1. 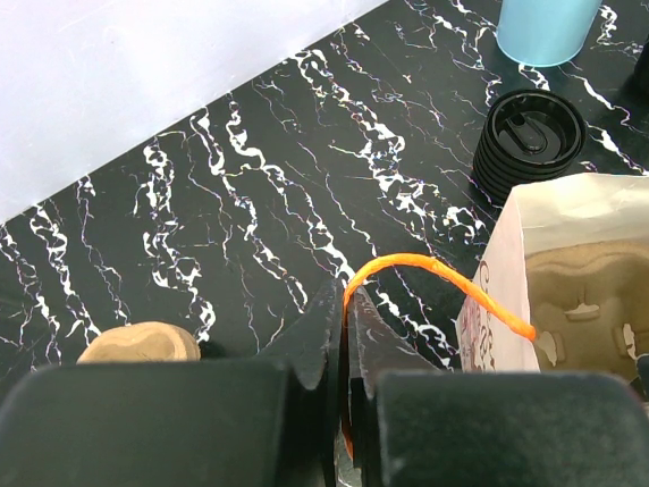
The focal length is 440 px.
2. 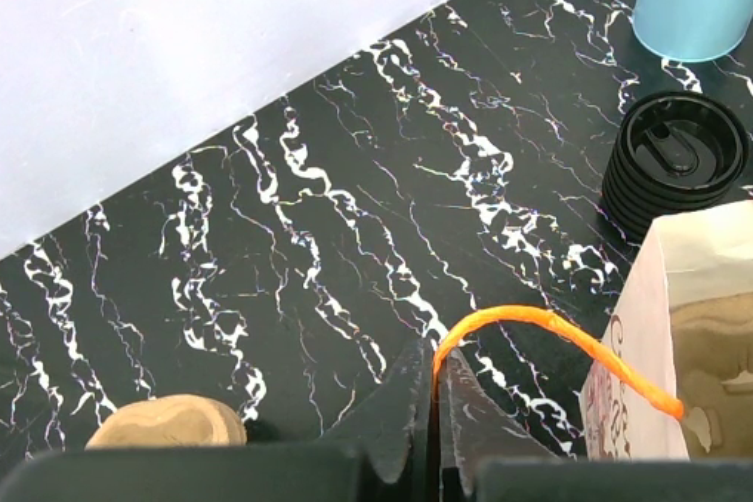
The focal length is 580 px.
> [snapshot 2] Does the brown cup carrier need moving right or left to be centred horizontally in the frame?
right
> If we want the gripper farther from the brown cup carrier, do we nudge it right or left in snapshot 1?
right
